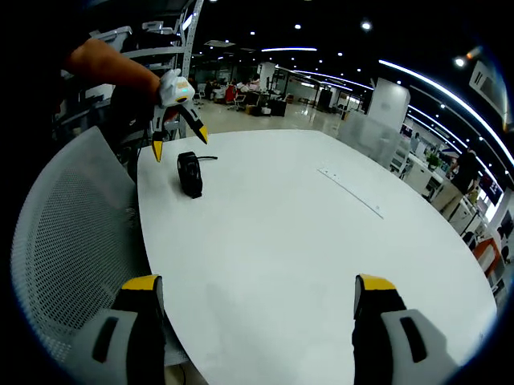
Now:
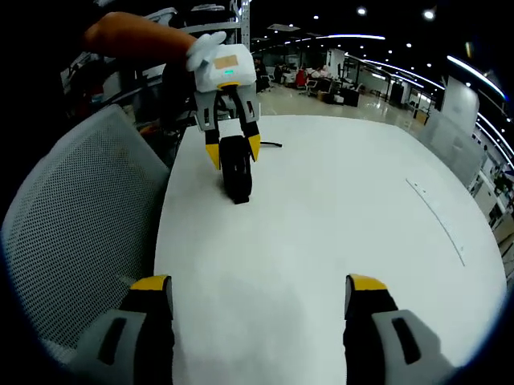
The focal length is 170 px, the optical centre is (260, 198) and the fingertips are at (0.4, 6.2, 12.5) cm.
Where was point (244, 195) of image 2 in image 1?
[198, 194]
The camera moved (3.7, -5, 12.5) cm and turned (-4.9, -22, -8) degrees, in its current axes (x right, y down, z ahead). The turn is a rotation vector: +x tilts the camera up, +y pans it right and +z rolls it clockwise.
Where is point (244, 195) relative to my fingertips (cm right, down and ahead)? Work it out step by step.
In image 1: (198, 194)
Lens distortion: too large to triangulate
Depth ≈ 27.0 cm
Right of the camera = (x − centre x) × depth / focal length = (244 − 260) × 27.0 / 170 = -2.5 cm
Down from the camera = (y − centre y) × depth / focal length = (195 − 198) × 27.0 / 170 = -0.5 cm
Offset = (right, down, depth) − fingertips = (-2.5, -0.5, 27.0) − (0.4, 6.2, 12.5) = (-2.9, -6.7, 14.5) cm
Is that point where the fingertips would close? no
